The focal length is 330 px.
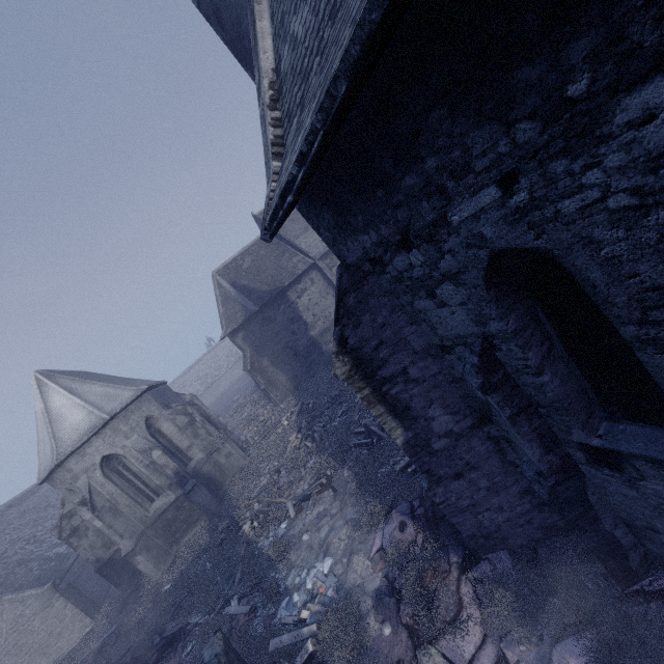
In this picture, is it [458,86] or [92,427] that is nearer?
[458,86]

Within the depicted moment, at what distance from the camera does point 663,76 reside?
1.59 metres

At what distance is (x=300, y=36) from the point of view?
343 cm

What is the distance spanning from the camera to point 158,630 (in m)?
11.8

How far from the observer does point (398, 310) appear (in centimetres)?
470

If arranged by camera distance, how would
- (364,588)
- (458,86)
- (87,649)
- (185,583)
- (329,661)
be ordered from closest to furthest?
(458,86) < (329,661) < (364,588) < (185,583) < (87,649)

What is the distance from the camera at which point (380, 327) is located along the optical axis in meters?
4.84

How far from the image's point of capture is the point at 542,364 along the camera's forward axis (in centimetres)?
360

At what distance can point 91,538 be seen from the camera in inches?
682

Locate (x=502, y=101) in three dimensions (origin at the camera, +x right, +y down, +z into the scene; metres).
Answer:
(1.09, -1.48, 2.12)

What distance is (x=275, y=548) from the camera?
11227mm

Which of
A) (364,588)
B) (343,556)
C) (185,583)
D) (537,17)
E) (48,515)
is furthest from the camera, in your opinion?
(48,515)

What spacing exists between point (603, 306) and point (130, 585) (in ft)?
78.3

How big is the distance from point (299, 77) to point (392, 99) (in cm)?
155

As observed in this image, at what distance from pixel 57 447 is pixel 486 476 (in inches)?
766

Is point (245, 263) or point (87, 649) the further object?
point (245, 263)

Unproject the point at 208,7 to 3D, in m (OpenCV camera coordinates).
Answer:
(-2.55, -6.66, 6.82)

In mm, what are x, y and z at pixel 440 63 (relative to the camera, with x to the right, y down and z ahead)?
(726, -1797, 2225)

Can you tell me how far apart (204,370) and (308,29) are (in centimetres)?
7731

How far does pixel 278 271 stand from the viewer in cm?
2648

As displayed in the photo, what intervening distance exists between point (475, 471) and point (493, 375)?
2430mm

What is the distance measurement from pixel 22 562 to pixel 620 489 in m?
30.4

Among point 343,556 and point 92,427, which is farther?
point 92,427
